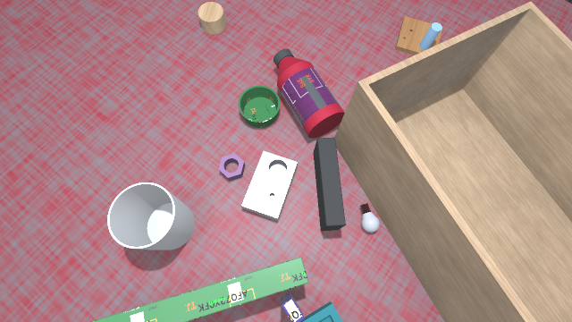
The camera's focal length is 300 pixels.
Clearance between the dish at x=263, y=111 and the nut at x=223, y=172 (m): 0.052 m
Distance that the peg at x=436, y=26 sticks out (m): 0.043 m
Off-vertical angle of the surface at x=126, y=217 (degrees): 2°
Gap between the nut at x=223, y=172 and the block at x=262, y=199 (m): 0.017 m
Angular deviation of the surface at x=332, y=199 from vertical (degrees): 90°
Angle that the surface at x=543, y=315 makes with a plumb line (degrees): 90°
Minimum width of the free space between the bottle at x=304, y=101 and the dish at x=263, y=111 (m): 0.006 m
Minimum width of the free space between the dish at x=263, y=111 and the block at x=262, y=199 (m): 0.042 m
